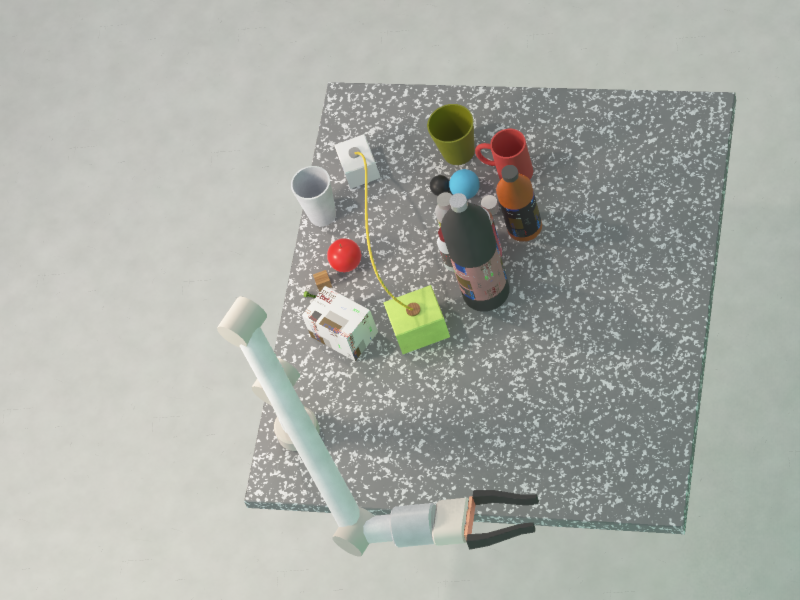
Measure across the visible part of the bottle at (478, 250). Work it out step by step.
Physical size ~ 8.4 cm
Endpoints: (451, 258), (496, 245)
Size in pixels = sqrt((496 - 451)**2 + (258 - 245)**2) = 47 px
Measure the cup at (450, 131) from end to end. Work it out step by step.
Physical size ~ 11.3 cm
Endpoints: (449, 104), (452, 164)
Size in pixels = sqrt((452 - 449)**2 + (164 - 104)**2) = 60 px
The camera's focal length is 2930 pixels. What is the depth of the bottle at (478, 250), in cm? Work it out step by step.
Depth = focal length * physical size / size in pixels = 2930 * 8.4 / 47 = 523.7 cm
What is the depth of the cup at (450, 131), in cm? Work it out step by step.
Depth = focal length * physical size / size in pixels = 2930 * 11.3 / 60 = 551.8 cm
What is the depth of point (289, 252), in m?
6.549
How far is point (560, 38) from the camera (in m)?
6.712
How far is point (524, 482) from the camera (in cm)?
516.5
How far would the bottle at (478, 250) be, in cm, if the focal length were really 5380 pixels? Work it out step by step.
Depth = focal length * physical size / size in pixels = 5380 * 8.4 / 47 = 961.5 cm
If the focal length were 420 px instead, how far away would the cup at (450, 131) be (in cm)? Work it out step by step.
Depth = focal length * physical size / size in pixels = 420 * 11.3 / 60 = 79.1 cm
